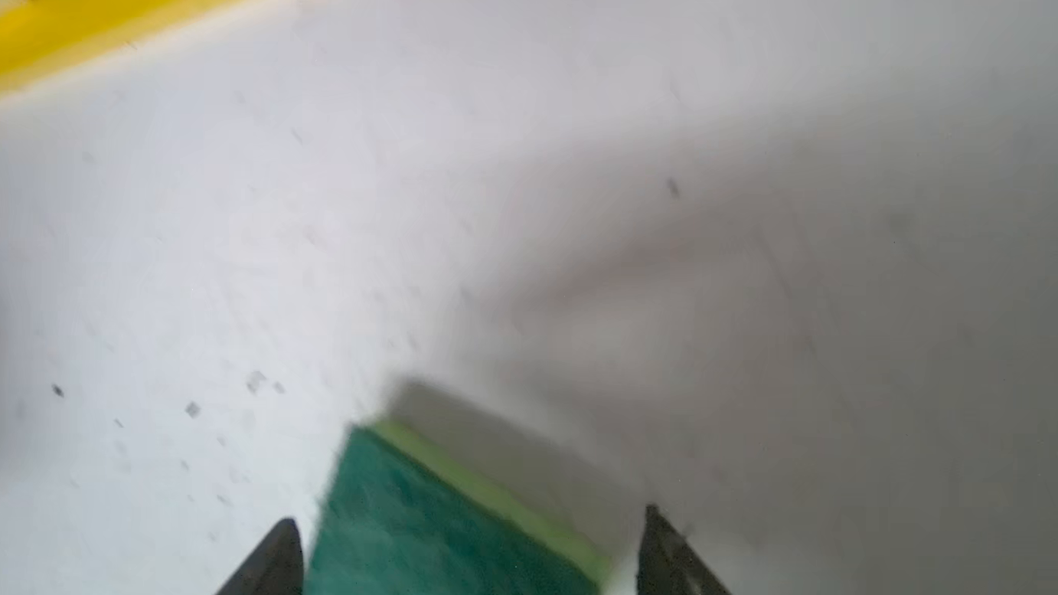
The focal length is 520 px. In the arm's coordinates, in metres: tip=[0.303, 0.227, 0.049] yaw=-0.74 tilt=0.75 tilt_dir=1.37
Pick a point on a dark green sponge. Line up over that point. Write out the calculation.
Dark green sponge: pixel (447, 577)
Where the gripper would land: (519, 499)
Gap right in the image ≈ -0.015 m
Gap up in the image ≈ -0.015 m
Image right, in the arm's axes = (cos(yaw), sin(yaw)) = (cos(-0.74), sin(-0.74)) = (0.738, -0.674)
Image up, in the arm's axes = (-sin(yaw), cos(yaw)) = (0.674, 0.738)
Move = gap right × image right + gap up × image up = -0.015 × (0.738, -0.674) + (-0.015) × (0.674, 0.738) = (-0.021, -0.001) m
Target = tip + move = (0.303, 0.227) + (-0.021, -0.001) = (0.282, 0.226) m
Length of the move = √((-0.021)² + (-0.001)²) = 0.021 m
Lined up before the move (within 0.02 m)? 0.021 ≥ 0.02, so no
